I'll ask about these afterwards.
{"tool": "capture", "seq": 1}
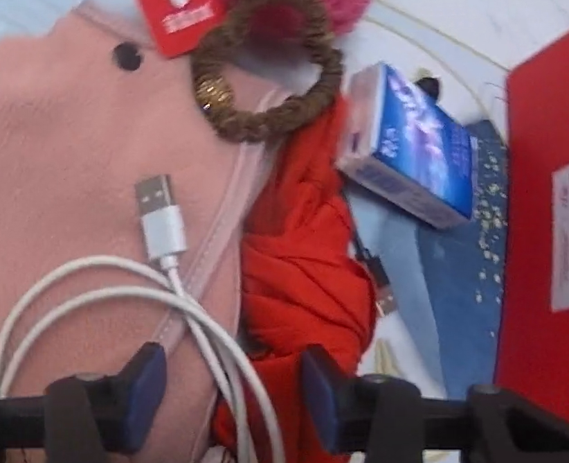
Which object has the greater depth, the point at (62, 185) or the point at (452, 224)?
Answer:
the point at (452, 224)
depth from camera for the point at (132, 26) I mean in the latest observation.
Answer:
18.3cm
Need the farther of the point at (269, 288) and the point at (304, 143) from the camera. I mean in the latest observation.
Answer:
the point at (304, 143)
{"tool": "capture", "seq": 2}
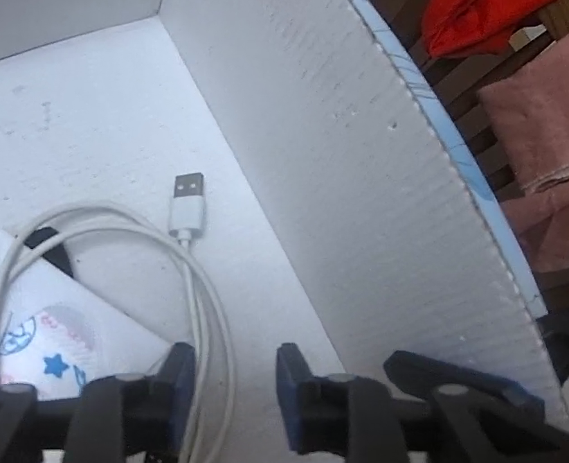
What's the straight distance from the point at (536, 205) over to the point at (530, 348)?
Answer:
46.1cm
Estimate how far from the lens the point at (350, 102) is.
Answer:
16.5cm
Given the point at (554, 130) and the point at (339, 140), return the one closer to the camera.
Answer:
the point at (339, 140)
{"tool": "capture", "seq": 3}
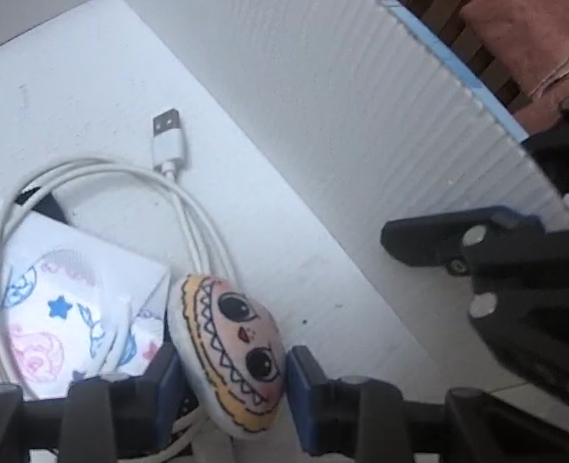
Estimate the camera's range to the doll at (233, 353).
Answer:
13.9cm
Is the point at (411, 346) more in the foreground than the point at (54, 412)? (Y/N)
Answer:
N
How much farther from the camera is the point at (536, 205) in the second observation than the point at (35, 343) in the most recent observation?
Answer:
37.5cm
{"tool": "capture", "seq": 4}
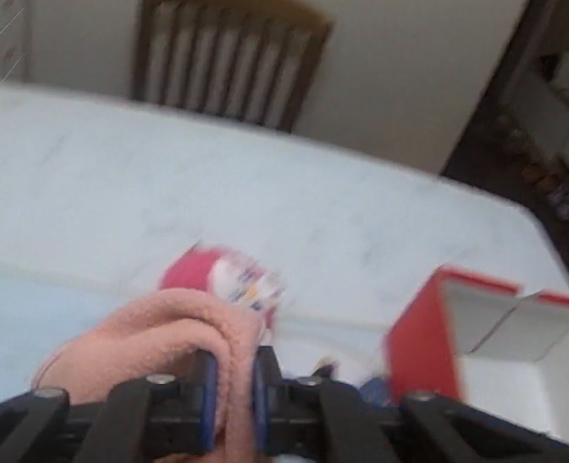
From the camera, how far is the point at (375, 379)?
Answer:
45.6cm
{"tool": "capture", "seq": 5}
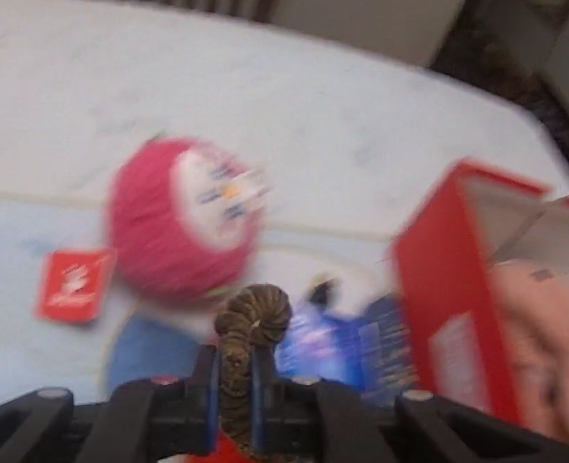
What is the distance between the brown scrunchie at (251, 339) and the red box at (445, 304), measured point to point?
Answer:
21.8cm
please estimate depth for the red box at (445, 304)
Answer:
32.4cm
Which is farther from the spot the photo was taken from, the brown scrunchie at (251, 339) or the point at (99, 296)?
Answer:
the point at (99, 296)
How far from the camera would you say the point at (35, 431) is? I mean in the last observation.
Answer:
7.4cm
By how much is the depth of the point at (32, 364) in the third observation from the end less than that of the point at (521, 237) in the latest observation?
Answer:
25.2cm
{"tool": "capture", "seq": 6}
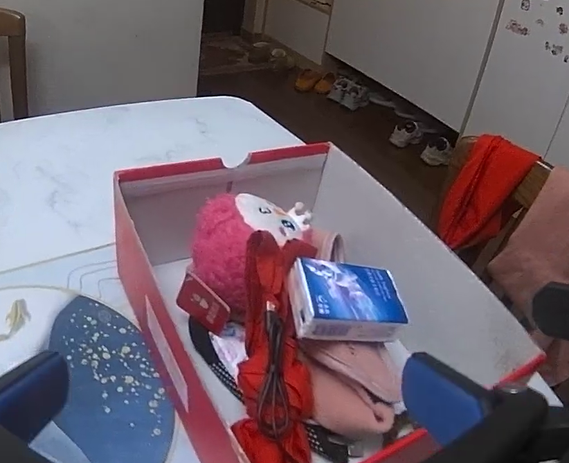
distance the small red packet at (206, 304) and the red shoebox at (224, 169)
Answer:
11.9cm
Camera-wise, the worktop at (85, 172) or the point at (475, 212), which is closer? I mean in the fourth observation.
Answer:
the worktop at (85, 172)
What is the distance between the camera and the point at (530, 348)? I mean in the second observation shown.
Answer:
13.6cm
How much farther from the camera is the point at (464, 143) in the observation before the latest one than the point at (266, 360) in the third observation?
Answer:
42.8cm
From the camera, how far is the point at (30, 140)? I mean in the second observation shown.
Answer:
20.4cm
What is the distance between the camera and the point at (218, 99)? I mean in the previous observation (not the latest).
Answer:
47.5cm
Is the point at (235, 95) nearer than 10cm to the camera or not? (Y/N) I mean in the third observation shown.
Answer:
N
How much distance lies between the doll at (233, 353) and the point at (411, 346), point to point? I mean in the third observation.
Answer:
10.1cm
